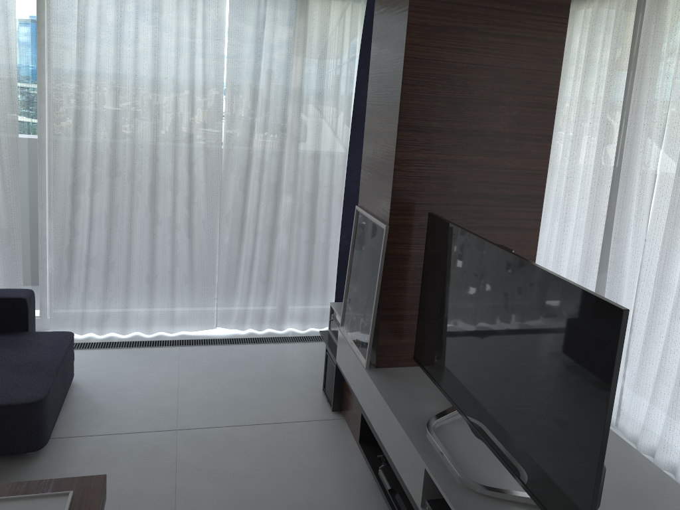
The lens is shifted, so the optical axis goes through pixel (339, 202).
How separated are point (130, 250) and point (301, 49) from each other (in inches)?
72.2

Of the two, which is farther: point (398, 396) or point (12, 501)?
point (398, 396)

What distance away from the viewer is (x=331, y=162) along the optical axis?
14.1 ft

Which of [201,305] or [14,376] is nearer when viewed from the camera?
[14,376]

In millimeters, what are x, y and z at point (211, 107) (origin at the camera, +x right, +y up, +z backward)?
(-886, 653, -4044)

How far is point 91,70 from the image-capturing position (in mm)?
3834

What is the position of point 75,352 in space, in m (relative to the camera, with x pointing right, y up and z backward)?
(-1.73, -0.98, -3.84)

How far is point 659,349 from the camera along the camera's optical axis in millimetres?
3085

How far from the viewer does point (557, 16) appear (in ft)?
8.90

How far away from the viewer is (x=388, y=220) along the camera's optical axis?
8.85ft

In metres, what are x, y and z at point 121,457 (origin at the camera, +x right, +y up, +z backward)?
(-1.04, -1.22, -2.79)

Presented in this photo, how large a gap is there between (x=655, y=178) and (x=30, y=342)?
350 centimetres

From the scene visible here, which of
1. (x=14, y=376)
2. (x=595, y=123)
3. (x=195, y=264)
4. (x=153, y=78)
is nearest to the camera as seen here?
(x=14, y=376)

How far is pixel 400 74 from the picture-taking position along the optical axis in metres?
2.61

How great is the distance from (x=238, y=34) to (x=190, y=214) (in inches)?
50.2

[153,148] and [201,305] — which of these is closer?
[153,148]

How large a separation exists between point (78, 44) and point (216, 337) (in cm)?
219

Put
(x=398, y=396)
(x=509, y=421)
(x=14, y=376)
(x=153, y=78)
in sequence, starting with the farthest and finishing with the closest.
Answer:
(x=153, y=78), (x=14, y=376), (x=398, y=396), (x=509, y=421)

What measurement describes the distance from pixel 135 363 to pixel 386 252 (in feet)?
6.60

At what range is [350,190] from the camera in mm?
4369

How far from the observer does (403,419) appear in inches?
93.3

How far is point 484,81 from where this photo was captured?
8.79ft

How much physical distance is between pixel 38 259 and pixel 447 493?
130 inches
